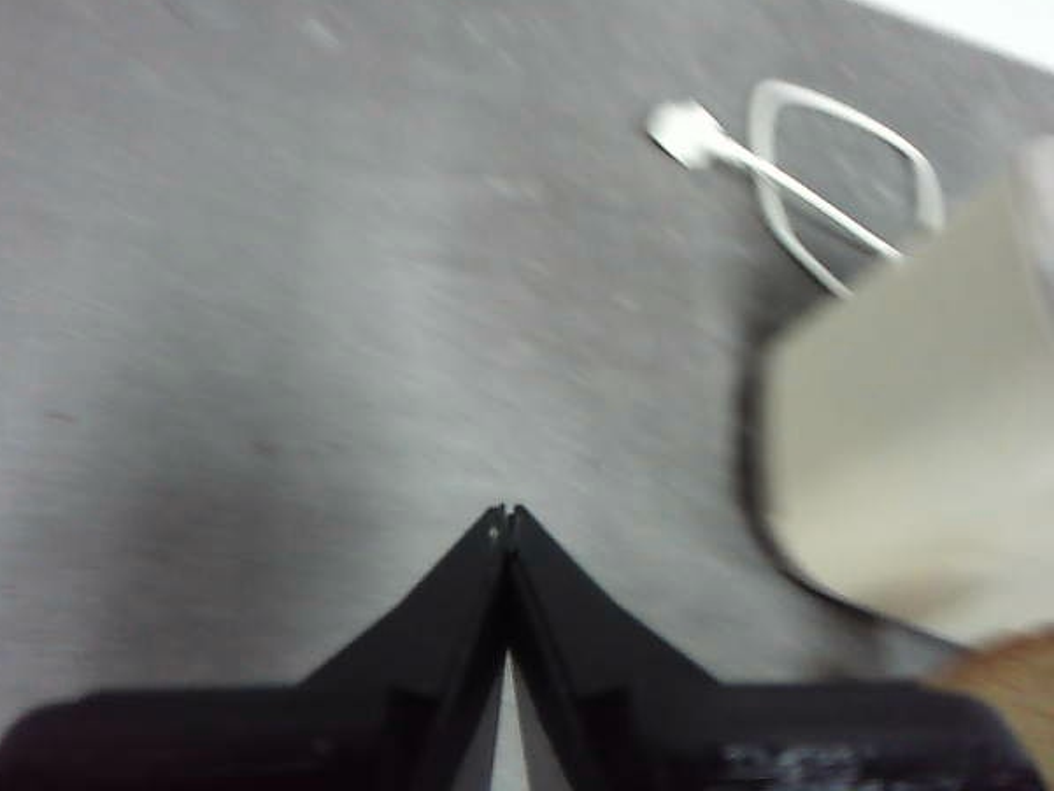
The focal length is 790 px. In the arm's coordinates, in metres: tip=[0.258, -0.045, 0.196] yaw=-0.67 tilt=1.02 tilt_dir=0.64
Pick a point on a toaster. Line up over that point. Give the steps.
Toaster: at (914, 456)
Spot straight below the gripper: (303, 734)
Gap right in the picture ≈ 0.202 m
Gap up in the picture ≈ 0.095 m
Picture right, in the arm's axes = (cos(yaw), sin(yaw)) = (cos(-0.67), sin(-0.67)) = (0.784, -0.621)
Picture up, in the arm's axes = (-sin(yaw), cos(yaw)) = (0.621, 0.784)
Move = gap right × picture right + gap up × picture up = 0.202 × (0.784, -0.621) + 0.095 × (0.621, 0.784) = (0.217, -0.051) m
Goal = tip + move = (0.258, -0.045) + (0.217, -0.051) = (0.475, -0.096) m
Length of the move = √(0.217² + (-0.051)²) = 0.223 m
Lined up to begin with (within 0.02 m)? 0.223 ≥ 0.02, so no
